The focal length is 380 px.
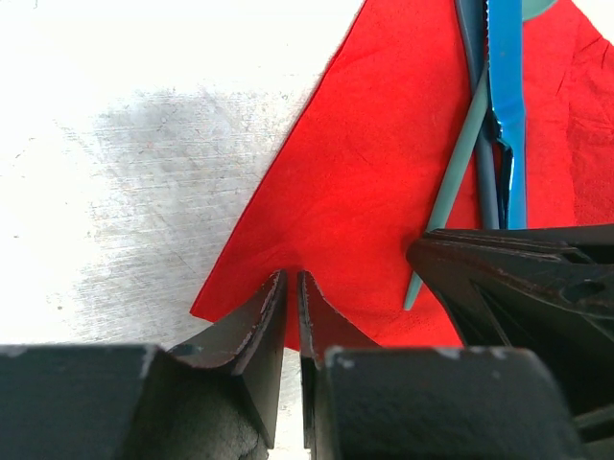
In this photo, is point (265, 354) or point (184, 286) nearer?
point (265, 354)

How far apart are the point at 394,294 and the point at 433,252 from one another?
0.037 m

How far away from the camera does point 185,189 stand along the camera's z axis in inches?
5.10

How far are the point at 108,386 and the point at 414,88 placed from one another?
0.510ft

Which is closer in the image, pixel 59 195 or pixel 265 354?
pixel 265 354

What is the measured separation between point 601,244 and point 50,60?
16.4 cm

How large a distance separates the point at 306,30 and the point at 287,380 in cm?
14.3

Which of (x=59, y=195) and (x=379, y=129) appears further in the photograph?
(x=379, y=129)

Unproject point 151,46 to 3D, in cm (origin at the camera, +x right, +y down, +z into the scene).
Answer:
(-4.7, -5.7, 11.4)

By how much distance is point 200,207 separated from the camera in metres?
0.133

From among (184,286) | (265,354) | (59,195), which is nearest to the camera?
(265,354)

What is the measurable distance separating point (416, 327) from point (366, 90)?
0.115 metres

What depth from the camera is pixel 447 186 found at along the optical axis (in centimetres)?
17.0

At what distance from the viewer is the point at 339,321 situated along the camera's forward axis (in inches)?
3.61

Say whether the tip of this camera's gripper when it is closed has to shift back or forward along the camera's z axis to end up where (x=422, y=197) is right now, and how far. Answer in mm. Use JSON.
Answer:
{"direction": "forward", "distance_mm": 21}

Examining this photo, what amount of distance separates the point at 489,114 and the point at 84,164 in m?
0.160

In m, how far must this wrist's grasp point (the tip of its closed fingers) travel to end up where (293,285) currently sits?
0.007

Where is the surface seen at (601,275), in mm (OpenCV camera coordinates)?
(73, 10, 92)

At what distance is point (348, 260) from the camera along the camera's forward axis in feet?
0.534

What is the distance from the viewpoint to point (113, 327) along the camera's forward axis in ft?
0.434

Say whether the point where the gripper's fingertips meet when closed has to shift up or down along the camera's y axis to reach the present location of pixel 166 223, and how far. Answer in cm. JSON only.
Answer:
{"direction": "up", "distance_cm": 2.1}

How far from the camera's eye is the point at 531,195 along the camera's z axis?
0.198 m

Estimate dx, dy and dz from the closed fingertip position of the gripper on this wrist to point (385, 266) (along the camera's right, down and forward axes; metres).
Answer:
(0.041, -0.002, 0.022)

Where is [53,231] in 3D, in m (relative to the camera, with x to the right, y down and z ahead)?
(-0.079, -0.001, 0.117)

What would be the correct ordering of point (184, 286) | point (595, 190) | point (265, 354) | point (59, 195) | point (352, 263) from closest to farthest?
point (265, 354)
point (59, 195)
point (184, 286)
point (352, 263)
point (595, 190)

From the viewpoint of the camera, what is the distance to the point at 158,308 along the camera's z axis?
137mm

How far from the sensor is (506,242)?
132 mm
